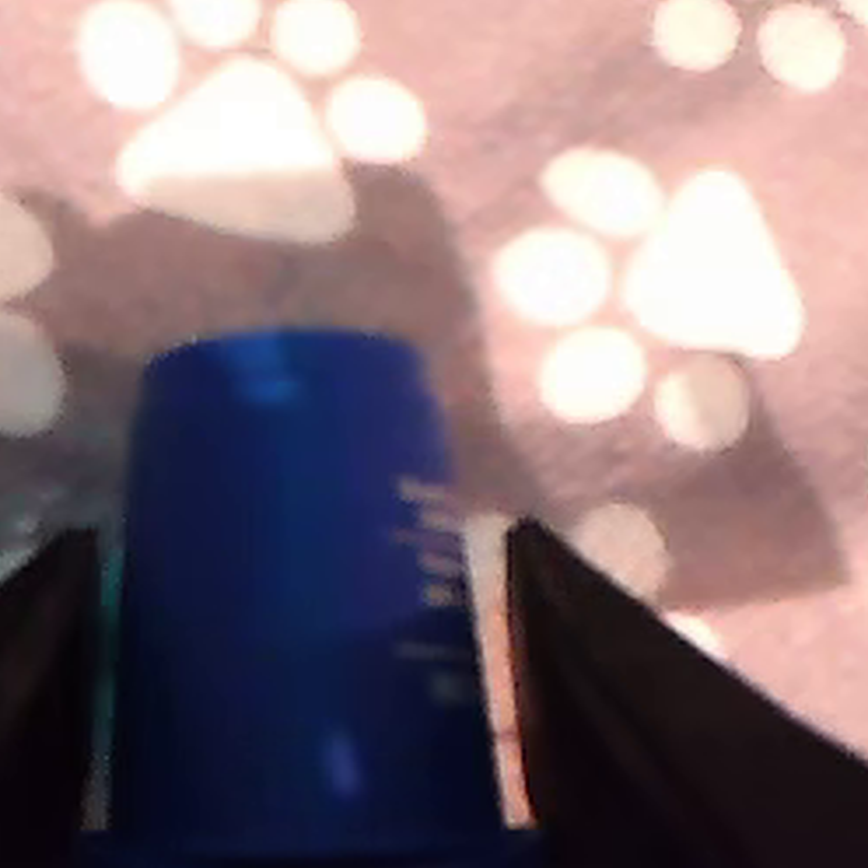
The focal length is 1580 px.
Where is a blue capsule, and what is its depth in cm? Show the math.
Pixel: (295, 635)
Edges: (108, 644), (481, 668)
Span in the image = sqrt((481 - 108)^2 + (668 - 644)^2) = 374 px
Real span ≈ 2.7 cm
Depth = focal length * real span / span in the image = 1580 * 2.7 / 374 = 11.4 cm
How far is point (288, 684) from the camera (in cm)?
10.4
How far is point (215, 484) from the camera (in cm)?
11.3
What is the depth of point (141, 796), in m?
0.11
